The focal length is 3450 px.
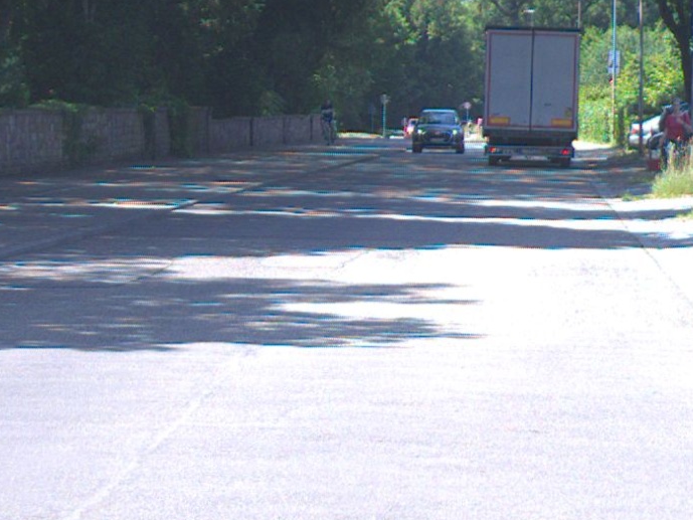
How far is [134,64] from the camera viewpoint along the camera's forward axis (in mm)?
79126

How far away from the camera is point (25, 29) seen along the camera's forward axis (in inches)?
2704

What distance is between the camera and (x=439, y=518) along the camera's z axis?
12.7m

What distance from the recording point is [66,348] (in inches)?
875

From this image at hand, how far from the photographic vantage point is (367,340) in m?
23.4

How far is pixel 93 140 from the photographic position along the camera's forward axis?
71.1m

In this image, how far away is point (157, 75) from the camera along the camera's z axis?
79.7 m

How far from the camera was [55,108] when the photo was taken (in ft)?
217

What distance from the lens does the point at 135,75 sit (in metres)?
79.7
